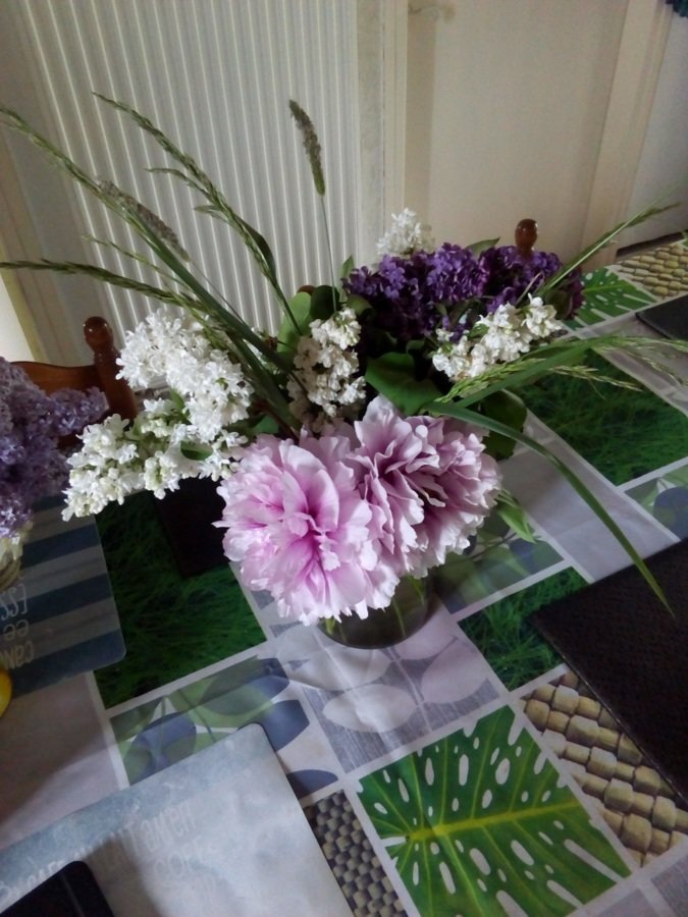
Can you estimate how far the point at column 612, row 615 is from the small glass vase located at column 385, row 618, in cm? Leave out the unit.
22

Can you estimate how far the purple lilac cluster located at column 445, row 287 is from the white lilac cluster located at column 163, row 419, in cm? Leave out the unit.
25

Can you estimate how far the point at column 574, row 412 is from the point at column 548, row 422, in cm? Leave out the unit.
4

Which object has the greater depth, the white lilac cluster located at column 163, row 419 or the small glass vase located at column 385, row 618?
small glass vase

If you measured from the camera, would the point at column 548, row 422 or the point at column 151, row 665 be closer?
point at column 151, row 665

